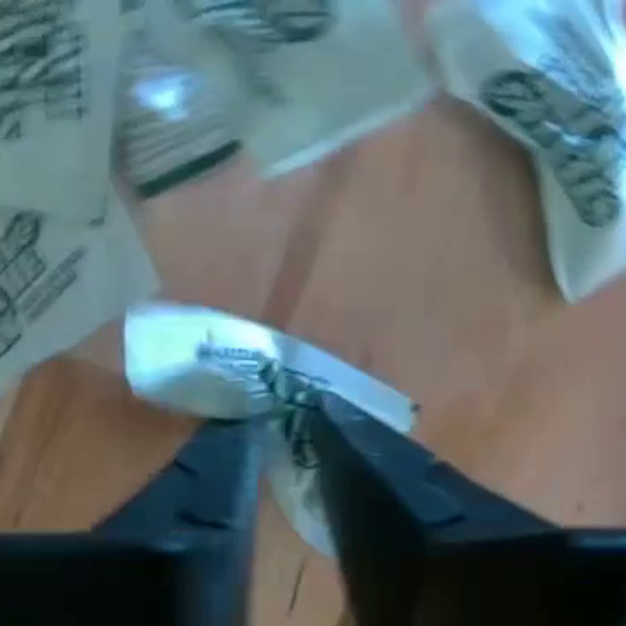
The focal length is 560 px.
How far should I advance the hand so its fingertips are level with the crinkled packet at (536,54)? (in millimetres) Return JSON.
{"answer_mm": 12}
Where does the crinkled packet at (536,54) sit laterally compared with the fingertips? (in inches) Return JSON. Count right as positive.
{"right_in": 1.6}
